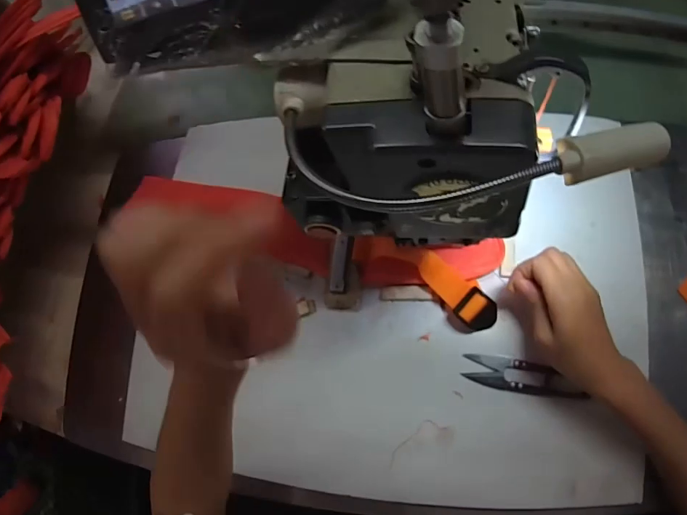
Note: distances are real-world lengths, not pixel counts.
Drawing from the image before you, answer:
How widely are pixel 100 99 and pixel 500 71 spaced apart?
2.302 ft

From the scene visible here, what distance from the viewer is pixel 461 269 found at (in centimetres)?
39.4

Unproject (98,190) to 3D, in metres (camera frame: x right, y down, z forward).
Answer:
(-0.352, -0.095, 0.568)

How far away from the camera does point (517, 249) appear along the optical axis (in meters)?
0.402

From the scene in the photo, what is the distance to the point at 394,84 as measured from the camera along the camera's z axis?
0.716 feet

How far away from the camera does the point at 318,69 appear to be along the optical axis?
9.38 inches

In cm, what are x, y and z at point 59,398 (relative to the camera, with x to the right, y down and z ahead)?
(-37.5, 18.0, 47.7)

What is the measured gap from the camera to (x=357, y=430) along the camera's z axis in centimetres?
38.1

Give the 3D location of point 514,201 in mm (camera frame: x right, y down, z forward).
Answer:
(95, -32, 237)

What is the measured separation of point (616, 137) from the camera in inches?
7.13

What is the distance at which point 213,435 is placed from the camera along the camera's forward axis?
0.269 metres

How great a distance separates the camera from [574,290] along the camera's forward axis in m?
0.309

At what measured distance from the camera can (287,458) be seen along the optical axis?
0.386 m

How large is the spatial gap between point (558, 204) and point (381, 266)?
0.185 meters
